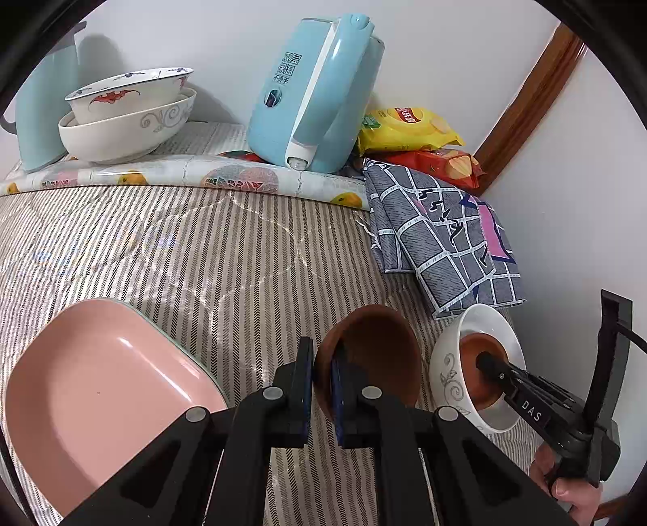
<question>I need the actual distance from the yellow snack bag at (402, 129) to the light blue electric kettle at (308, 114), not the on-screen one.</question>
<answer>approximately 7.8 inches</answer>
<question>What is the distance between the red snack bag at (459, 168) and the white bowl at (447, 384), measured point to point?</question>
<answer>approximately 11.3 inches</answer>
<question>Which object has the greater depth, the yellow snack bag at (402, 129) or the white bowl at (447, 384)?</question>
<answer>the yellow snack bag</answer>
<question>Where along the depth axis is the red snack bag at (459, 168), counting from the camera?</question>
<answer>approximately 11.2 inches</answer>
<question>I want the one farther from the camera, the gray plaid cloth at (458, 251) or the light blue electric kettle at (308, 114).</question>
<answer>the gray plaid cloth</answer>
